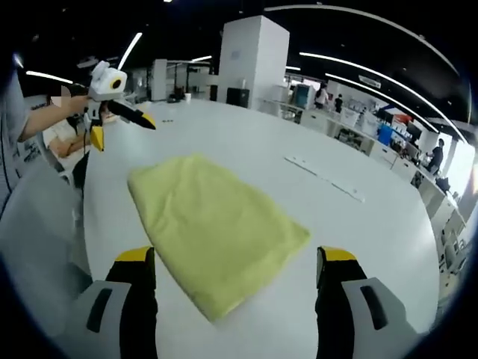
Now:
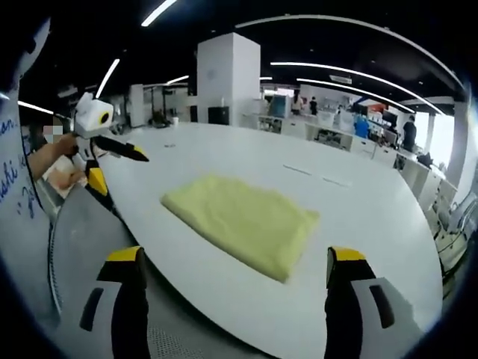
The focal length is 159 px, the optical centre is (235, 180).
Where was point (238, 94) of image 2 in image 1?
[261, 79]
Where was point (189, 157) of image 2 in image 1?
[181, 134]
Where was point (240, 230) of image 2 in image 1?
[188, 235]
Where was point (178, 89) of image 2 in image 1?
[203, 68]
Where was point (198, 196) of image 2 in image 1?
[164, 180]
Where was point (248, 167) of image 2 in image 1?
[240, 153]
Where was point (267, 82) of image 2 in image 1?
[294, 72]
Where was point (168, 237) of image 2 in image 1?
[113, 223]
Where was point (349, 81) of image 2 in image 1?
[378, 86]
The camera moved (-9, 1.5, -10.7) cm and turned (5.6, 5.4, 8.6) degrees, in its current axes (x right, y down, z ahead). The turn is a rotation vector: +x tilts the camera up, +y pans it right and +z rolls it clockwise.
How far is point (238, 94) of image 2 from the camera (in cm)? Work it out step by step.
Match in image 1: (261, 79)
Lens distortion: too large to triangulate
Depth ~ 284.0 cm
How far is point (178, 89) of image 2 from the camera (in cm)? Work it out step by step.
Match in image 1: (203, 68)
Lens distortion: too large to triangulate
Depth ~ 583.7 cm
